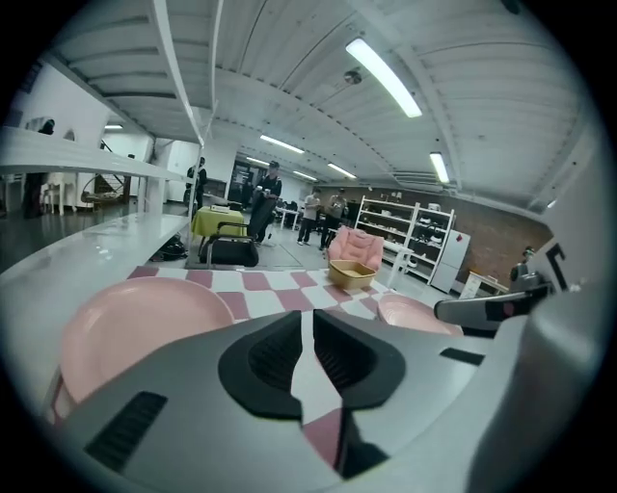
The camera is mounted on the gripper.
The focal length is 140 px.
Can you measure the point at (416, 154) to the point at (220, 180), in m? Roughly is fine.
5.66 metres.
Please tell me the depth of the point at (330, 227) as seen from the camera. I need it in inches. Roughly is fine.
148 inches.
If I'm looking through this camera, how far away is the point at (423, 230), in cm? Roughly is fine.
336 centimetres.
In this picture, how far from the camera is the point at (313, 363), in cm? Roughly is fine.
18 centimetres.
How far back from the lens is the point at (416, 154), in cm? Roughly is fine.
252 centimetres.
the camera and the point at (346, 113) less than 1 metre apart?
Nope.
